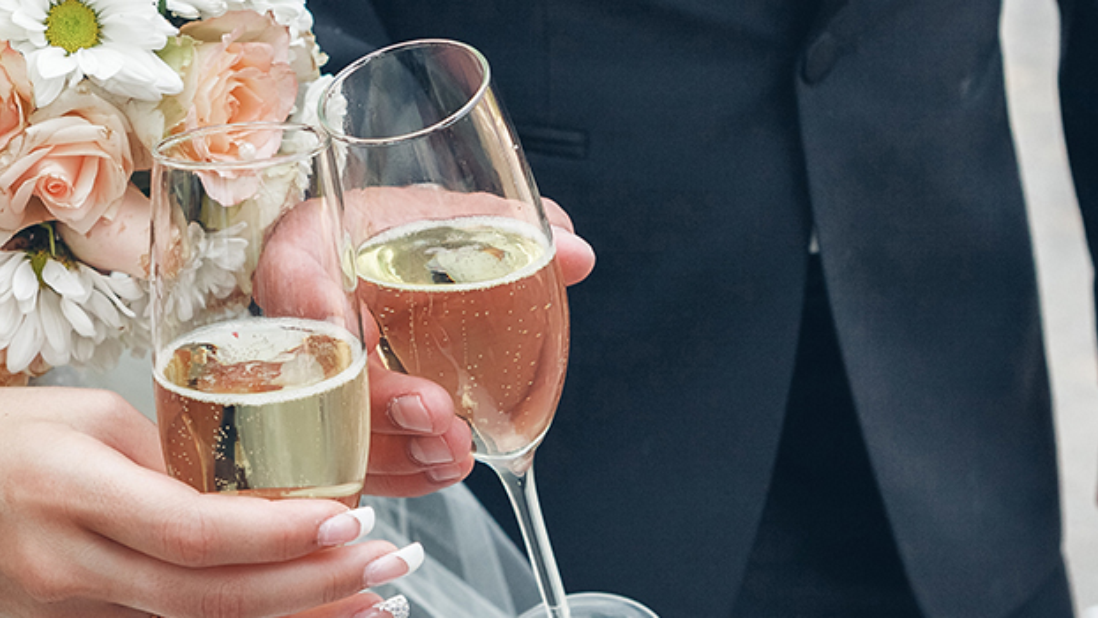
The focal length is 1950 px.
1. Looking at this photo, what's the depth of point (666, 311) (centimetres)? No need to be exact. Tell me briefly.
It's 83 cm away.
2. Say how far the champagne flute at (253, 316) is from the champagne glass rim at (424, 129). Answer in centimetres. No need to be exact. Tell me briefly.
Roughly 8 cm.
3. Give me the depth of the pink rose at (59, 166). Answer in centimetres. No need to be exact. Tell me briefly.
The camera is 56 cm from the pink rose at (59, 166).
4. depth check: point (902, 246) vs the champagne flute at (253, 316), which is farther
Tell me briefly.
The farther one is point (902, 246).
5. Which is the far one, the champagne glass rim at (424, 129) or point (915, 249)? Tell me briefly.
Point (915, 249), by depth.
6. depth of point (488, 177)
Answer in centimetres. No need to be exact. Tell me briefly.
Close to 57 cm.
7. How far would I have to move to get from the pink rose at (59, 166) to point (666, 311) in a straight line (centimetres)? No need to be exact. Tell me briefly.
Estimated: 35 cm.
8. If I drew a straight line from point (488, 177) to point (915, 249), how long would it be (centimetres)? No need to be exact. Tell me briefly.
Approximately 33 cm.
